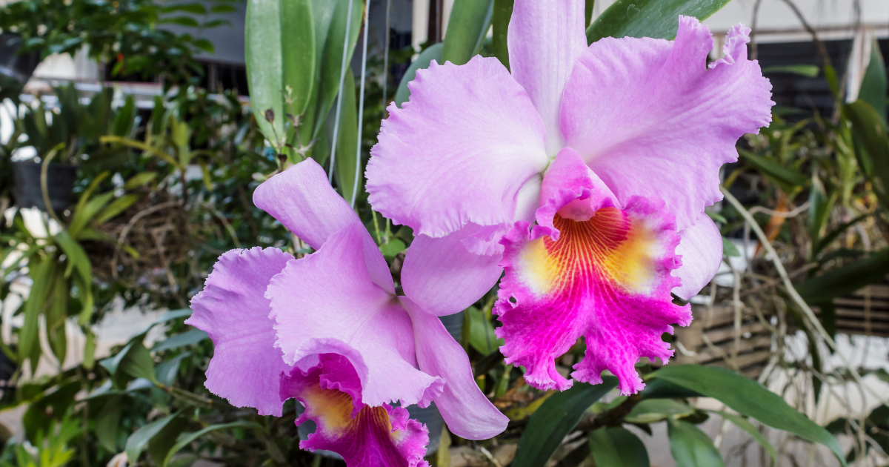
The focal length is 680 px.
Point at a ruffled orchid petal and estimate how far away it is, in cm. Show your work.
Position in the image: (590, 293)
Opposite edges: (507, 360), (674, 228)
Apparent size = √((674 - 507)² + (360 - 228)²) = 213 px
Real size ≈ 6.9 cm
Depth = focal length · real size / apparent size = 680 · 6.9 / 213 = 22.0 cm
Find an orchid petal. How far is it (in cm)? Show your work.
Position in the image: (663, 115)
Opposite edges: (561, 129), (770, 97)
Apparent size = √((770 - 561)² + (129 - 97)²) = 211 px
Real size ≈ 7.1 cm
Depth = focal length · real size / apparent size = 680 · 7.1 / 211 = 22.9 cm
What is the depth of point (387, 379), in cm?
22.2
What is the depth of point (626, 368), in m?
0.22
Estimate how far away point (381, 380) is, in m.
0.22
